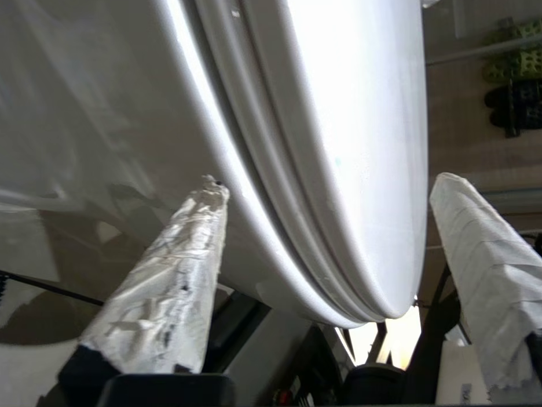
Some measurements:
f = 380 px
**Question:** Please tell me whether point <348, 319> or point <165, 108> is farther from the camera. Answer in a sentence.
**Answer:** Of the two, point <348, 319> and point <165, 108>, the farther is point <348, 319>.

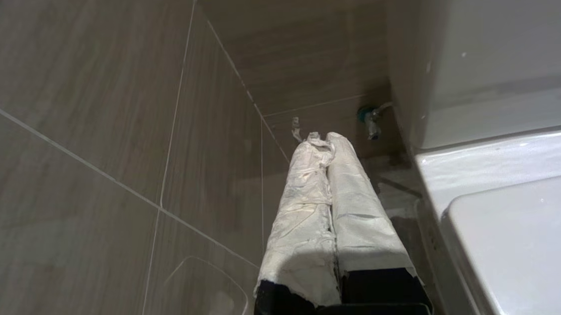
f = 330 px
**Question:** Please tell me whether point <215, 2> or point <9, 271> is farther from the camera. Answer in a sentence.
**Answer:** Of the two, point <215, 2> and point <9, 271>, the farther is point <215, 2>.

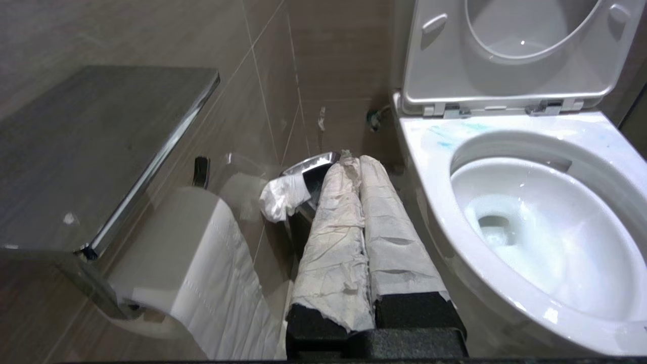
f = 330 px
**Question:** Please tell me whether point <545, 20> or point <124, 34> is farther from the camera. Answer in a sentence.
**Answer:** Of the two, point <545, 20> and point <124, 34>, the farther is point <545, 20>.

